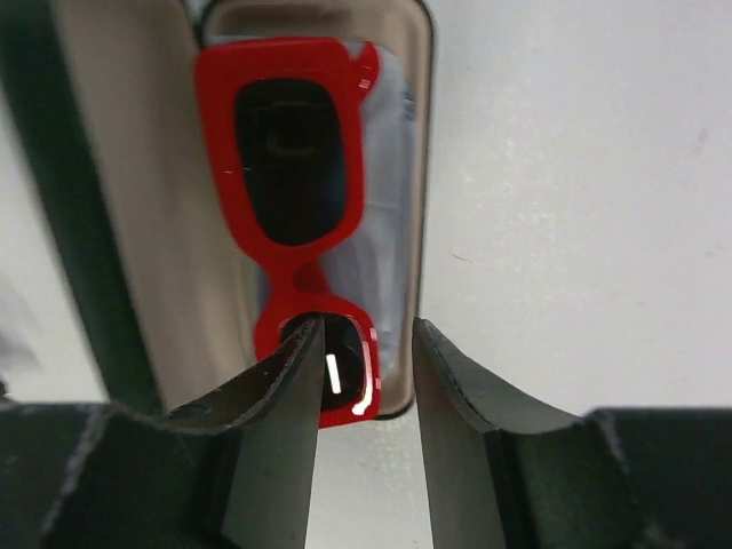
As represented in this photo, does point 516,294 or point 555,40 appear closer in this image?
point 555,40

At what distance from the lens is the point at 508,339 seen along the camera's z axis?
193 mm

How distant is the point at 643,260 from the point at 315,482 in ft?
0.628

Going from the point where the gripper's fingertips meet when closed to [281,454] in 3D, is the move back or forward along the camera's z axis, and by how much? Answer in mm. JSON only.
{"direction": "back", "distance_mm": 67}

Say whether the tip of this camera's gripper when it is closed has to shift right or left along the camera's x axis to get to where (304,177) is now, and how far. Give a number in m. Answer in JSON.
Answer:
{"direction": "left", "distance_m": 0.020}

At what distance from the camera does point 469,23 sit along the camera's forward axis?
14.0 cm

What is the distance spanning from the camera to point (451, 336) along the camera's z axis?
0.194 m

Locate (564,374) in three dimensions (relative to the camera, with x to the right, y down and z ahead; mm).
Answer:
(87, 44, 201)

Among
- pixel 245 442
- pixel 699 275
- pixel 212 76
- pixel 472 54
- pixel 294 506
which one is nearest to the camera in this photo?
pixel 245 442

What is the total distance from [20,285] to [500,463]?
0.712 feet

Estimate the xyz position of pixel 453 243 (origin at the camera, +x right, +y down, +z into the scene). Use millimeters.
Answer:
(32, -13, 174)

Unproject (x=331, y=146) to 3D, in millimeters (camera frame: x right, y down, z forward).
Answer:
(-12, -40, 137)

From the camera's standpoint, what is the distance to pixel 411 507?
0.246 metres

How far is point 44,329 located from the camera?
7.89 inches

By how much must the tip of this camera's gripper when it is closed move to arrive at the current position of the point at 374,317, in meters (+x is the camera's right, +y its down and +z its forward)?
(0.002, -0.001, 0.027)

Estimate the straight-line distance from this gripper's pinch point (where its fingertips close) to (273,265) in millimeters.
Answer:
38

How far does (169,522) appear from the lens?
46 mm

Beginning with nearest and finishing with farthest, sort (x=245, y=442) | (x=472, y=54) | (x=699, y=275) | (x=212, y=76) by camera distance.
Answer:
(x=245, y=442)
(x=212, y=76)
(x=472, y=54)
(x=699, y=275)

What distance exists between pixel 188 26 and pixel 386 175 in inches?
3.01

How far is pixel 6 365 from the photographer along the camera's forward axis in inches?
8.30

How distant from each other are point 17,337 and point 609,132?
0.261 metres

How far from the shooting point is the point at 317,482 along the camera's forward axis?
23.9 cm

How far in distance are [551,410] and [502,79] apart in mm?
114

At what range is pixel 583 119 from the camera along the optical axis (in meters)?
0.152

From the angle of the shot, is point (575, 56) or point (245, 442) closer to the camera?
point (245, 442)

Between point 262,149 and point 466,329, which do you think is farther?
point 466,329

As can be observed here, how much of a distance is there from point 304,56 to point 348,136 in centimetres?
2.5
